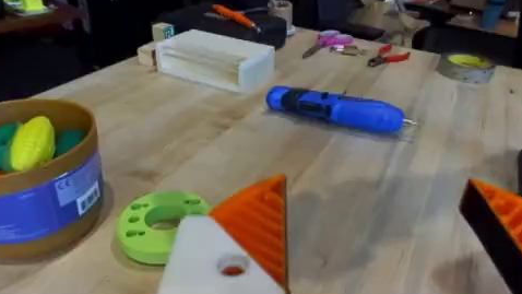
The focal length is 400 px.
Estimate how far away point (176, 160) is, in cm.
49.9
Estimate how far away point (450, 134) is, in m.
0.592
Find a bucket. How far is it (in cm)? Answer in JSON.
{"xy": [21, 213], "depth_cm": 31.7}
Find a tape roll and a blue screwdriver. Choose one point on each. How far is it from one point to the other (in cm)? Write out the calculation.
Tape roll: pixel (465, 68), depth ≈ 76.2 cm
Blue screwdriver: pixel (364, 114), depth ≈ 56.0 cm
Gap in the image plane ≈ 26.1 cm
Depth gap = 76.2 - 56.0 = 20.2 cm
Distance = sqrt(gap in the image plane^2 + depth gap^2) = sqrt(26.1^2 + 20.2^2) = 33.0 cm
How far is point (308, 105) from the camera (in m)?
0.588
